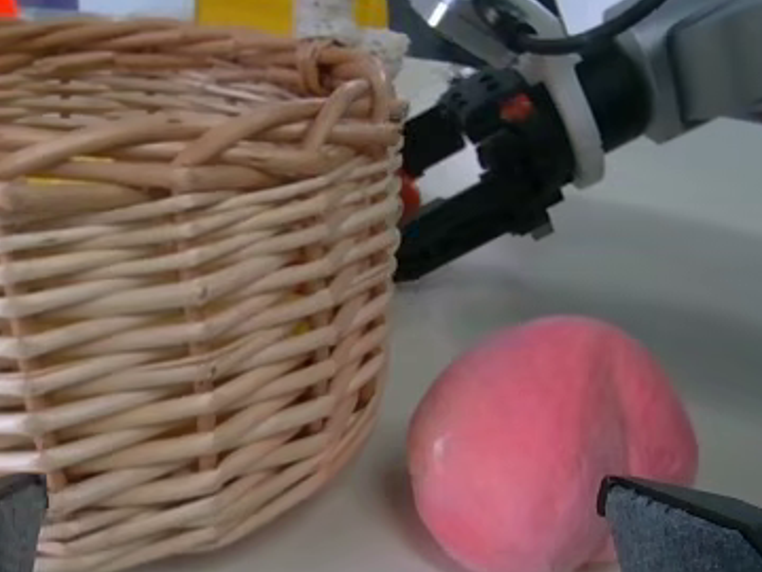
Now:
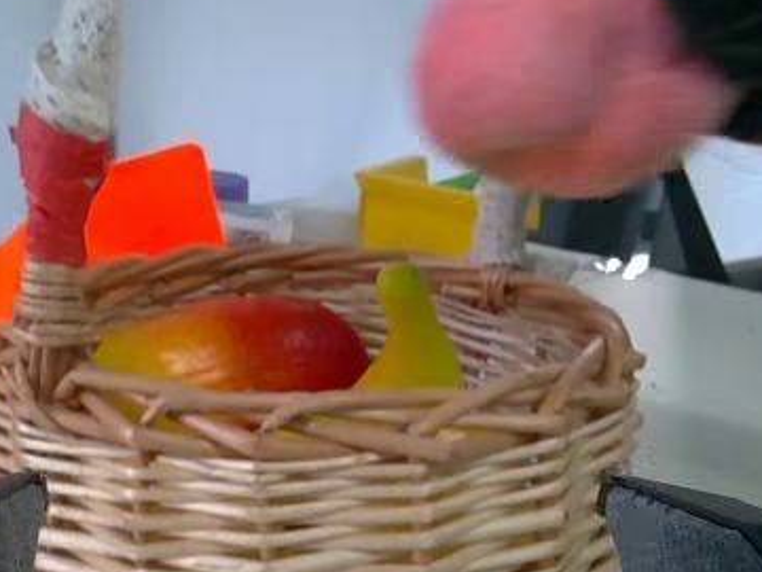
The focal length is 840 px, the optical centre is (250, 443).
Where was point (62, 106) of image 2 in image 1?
out of view
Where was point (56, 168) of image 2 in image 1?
out of view
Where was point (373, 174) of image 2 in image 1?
out of view
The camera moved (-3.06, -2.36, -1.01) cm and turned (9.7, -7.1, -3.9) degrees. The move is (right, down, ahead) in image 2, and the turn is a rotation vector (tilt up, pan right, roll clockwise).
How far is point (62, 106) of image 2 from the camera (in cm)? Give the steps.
Match in image 1: out of view, so can't triangulate
Estimated depth ≈ 17.9 cm
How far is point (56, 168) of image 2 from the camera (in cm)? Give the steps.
Match in image 1: out of view, so can't triangulate
Estimated depth ≈ 18.5 cm
